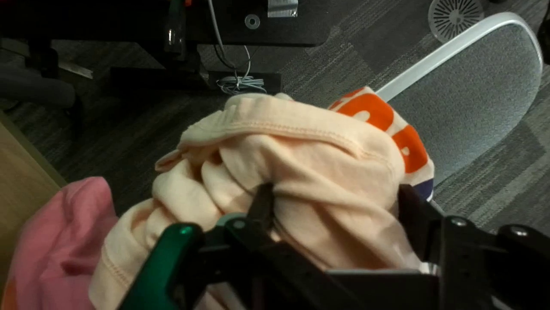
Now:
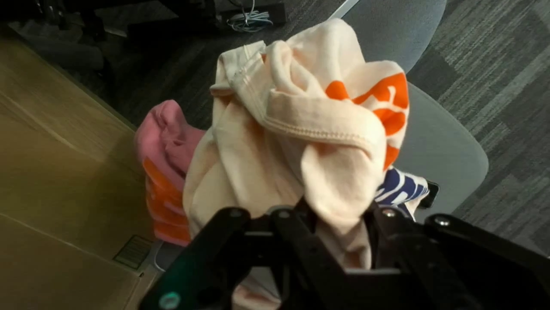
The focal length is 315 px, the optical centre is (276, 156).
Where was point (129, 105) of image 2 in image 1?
[93, 151]
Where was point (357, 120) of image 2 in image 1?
moved
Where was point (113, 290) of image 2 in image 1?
out of view
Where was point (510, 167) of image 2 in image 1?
hidden
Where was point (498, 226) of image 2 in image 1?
out of view
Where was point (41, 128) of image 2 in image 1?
out of view
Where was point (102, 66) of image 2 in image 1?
[71, 104]
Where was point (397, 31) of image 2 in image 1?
[462, 142]
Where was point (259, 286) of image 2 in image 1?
on the gripper
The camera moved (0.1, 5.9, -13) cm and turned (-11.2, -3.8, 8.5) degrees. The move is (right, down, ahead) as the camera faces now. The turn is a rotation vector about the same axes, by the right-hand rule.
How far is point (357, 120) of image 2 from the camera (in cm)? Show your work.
In image 1: it moved, so can't triangulate
Depth by eye ≈ 13.5 cm
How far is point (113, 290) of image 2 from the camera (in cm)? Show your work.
In image 1: out of view, so can't triangulate
Depth by eye ≈ 42.5 cm
